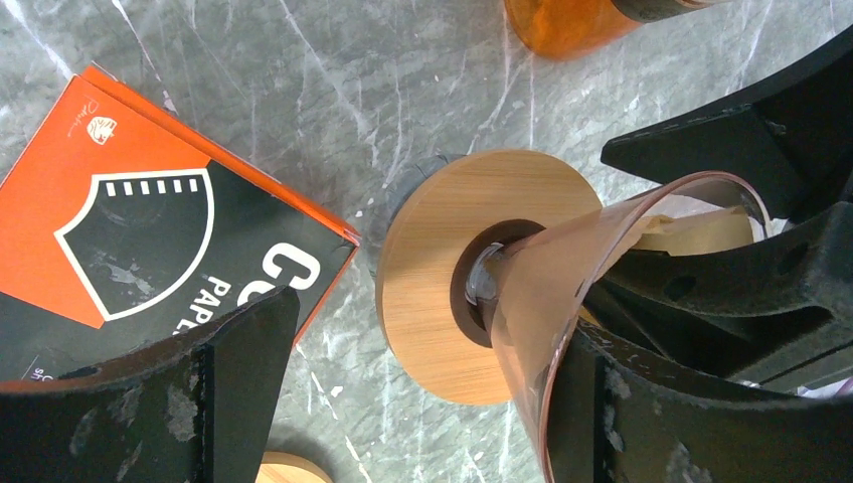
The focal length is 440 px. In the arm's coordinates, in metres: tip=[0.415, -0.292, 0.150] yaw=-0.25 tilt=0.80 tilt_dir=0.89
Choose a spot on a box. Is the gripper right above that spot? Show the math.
Box: at (152, 230)
Spot straight below the gripper: (384, 277)
Error right in the picture ~ -0.085 m
Error up in the picture ~ 0.015 m
Picture right, in the arm's axes = (cos(yaw), sin(yaw)) = (cos(-0.25), sin(-0.25)) = (0.969, -0.247)
Picture up, in the arm's axes = (-sin(yaw), cos(yaw)) = (0.247, 0.969)
Move = error right * picture right + error up * picture up = -0.085 * (0.969, -0.247) + 0.015 * (0.247, 0.969) = (-0.079, 0.036) m
Target = tip + move = (0.415, -0.292) + (-0.079, 0.036) = (0.336, -0.256) m
Length of the move = sqrt((-0.079)**2 + 0.036**2) = 0.087 m
Lined up (within 0.02 m)? 0.087 >= 0.02, so no
